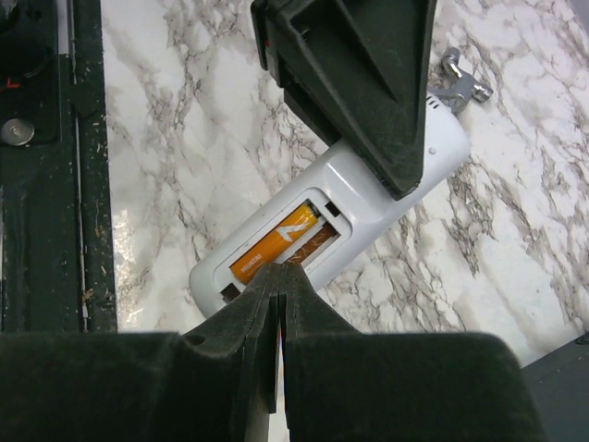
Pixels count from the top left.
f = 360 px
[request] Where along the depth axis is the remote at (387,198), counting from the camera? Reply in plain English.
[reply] 0.153 meters.
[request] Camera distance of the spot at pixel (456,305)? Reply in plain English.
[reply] Looks like 0.392 meters.
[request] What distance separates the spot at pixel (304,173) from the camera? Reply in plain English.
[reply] Roughly 0.159 meters.
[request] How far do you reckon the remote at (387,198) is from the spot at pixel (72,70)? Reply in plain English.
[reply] My estimate is 0.414 meters.
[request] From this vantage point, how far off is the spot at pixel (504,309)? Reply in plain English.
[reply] 0.401 meters or so.
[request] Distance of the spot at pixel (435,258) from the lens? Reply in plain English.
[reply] Close to 0.405 meters.
